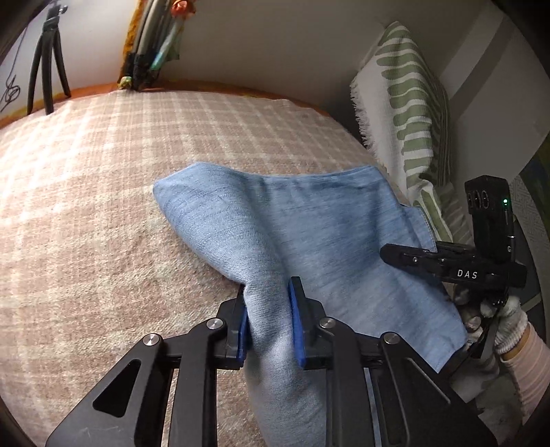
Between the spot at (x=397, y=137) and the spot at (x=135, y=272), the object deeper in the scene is the spot at (x=397, y=137).
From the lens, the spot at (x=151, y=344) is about 0.061 meters away.
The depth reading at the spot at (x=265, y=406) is 0.083 meters.
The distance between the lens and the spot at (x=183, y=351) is 0.061 meters.
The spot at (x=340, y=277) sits 0.165 meters from the camera.
